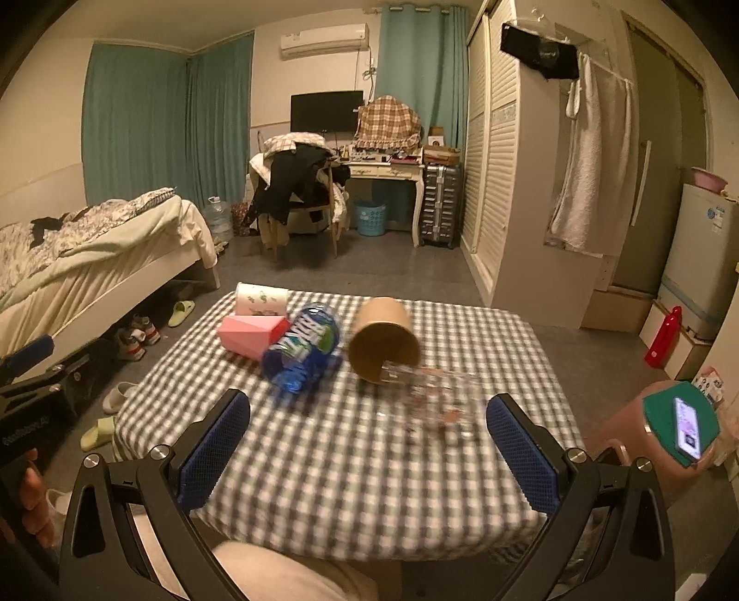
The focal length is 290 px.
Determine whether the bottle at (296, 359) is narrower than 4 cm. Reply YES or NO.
NO.
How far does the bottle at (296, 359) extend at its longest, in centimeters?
10.9 cm.
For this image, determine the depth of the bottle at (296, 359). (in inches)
11.4 in.
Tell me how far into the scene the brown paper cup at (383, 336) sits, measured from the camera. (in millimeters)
363 mm.
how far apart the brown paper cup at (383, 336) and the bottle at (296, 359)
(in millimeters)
121 mm.
